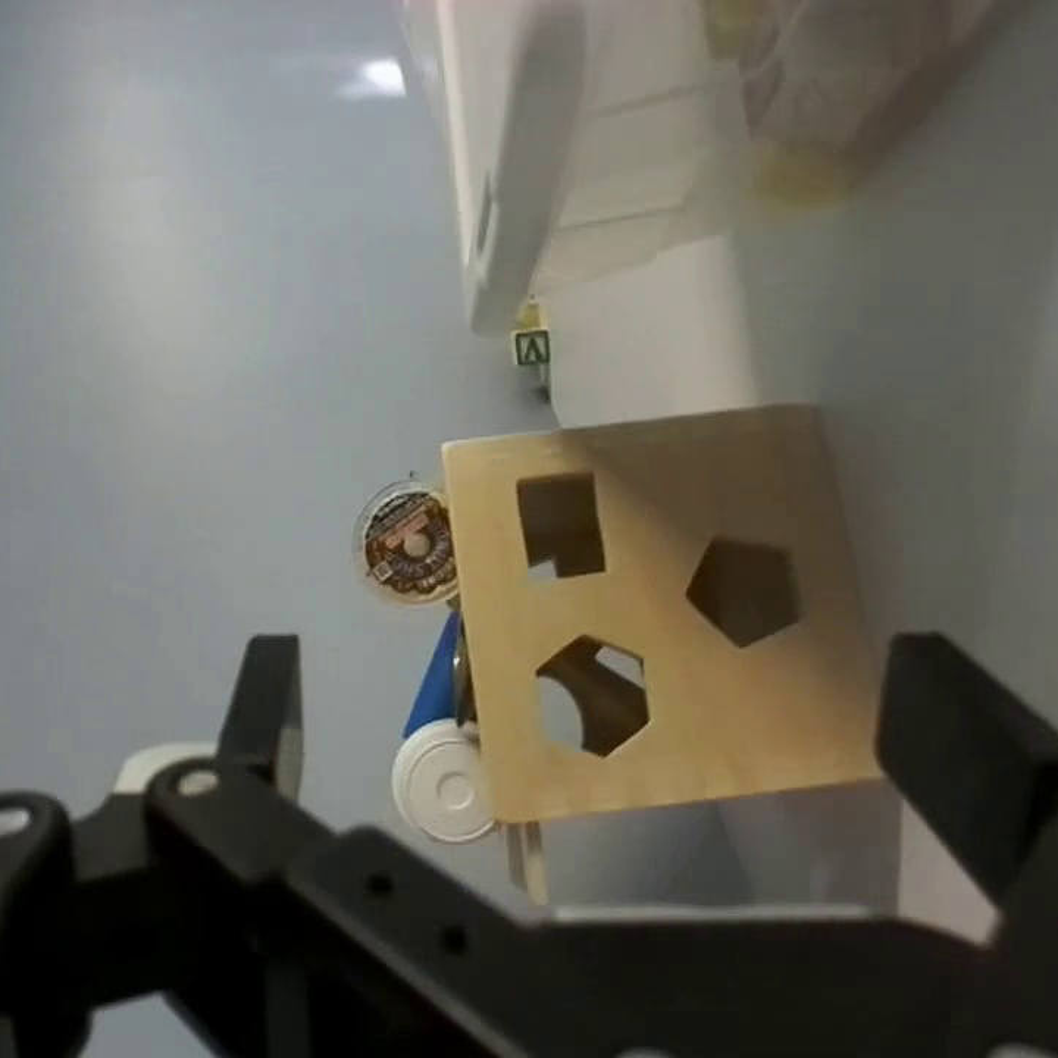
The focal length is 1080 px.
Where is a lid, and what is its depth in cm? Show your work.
Position in the image: (441, 795)
Edges: (426, 724), (450, 842)
Size in the image = sqrt((450 - 426)^2 + (842 - 724)^2) = 120 px
Physical size ≈ 4.5 cm
Distance from the camera = focal length * physical size / size in the image = 1080 * 4.5 / 120 = 40.5 cm
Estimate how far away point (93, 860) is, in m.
0.112
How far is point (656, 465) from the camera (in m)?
0.398
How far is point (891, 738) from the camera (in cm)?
15.9
